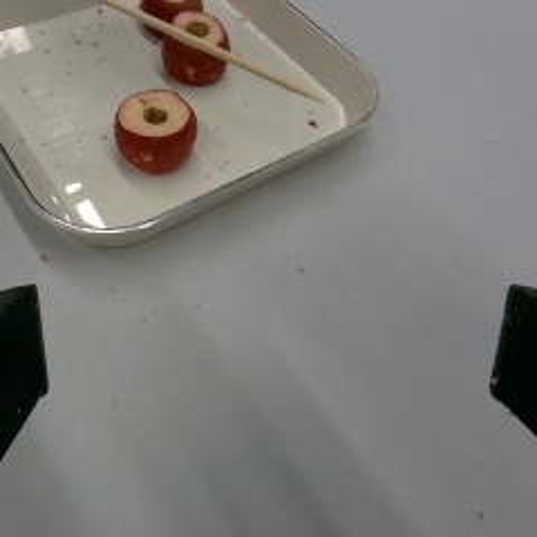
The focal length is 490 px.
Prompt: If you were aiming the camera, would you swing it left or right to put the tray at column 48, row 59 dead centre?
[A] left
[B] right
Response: [A] left

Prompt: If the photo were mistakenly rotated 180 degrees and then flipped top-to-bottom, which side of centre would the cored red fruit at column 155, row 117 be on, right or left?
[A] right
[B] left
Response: [A] right

